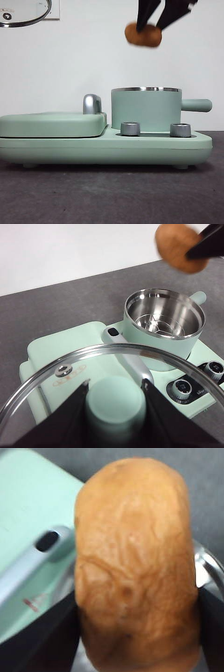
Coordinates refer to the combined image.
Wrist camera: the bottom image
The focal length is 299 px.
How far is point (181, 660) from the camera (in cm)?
10.6
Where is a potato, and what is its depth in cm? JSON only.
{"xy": [137, 566], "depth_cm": 9.9}
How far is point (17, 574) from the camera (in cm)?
26.1
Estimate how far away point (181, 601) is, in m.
0.103
